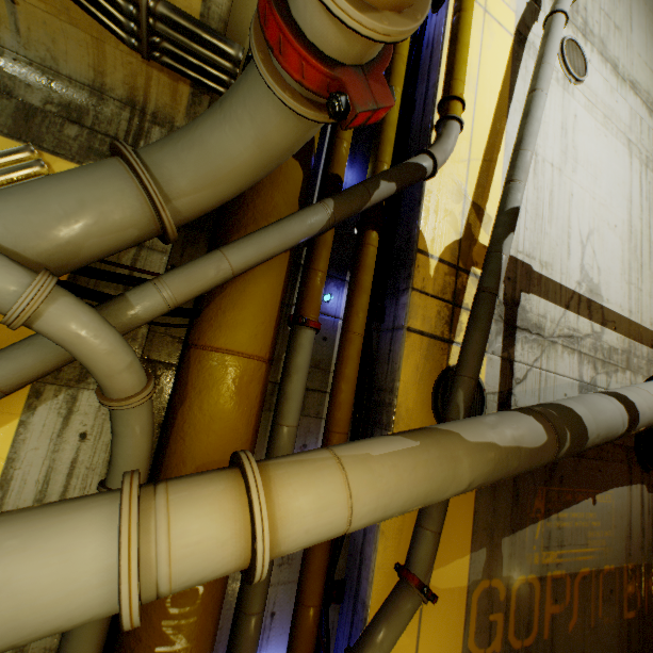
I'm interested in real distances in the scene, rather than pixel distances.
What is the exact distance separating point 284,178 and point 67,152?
1577mm

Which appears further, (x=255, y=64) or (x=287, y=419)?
(x=287, y=419)

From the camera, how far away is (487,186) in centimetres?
462

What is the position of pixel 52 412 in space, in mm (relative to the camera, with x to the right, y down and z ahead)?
(-1828, 578, 2306)

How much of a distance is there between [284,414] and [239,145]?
2142mm

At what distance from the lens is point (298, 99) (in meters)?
1.73

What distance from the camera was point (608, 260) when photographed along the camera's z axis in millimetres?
5940

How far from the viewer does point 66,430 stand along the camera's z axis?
7.64ft

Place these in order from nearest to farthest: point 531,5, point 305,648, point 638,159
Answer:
point 305,648 < point 531,5 < point 638,159

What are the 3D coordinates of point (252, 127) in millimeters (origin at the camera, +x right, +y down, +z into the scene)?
(-420, -1141, 1976)

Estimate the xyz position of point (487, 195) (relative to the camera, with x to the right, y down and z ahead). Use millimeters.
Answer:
(2182, -1772, 4599)

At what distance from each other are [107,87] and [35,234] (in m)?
1.48

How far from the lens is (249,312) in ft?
8.87

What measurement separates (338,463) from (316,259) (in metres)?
2.03

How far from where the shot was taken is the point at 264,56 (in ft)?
5.49

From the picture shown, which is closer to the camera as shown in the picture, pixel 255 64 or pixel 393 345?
pixel 255 64

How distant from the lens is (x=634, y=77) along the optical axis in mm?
7225

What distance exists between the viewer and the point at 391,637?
281 cm

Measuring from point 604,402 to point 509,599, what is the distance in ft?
8.81

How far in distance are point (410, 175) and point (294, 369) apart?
2259 millimetres

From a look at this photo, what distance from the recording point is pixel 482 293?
12.3 ft

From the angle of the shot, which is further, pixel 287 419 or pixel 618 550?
pixel 618 550

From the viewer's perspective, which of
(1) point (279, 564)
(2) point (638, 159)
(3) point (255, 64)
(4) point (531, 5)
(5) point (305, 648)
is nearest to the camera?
(3) point (255, 64)
